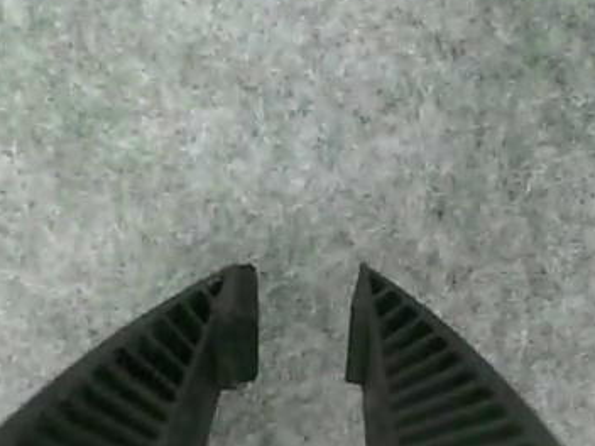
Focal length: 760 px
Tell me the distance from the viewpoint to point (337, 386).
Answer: around 139 mm
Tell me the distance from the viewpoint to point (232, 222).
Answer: around 136 mm
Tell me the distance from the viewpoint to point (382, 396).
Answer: around 101 mm
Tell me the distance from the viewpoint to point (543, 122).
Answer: around 149 mm
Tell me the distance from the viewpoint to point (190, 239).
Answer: around 134 mm
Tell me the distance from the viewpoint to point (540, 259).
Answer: around 149 mm
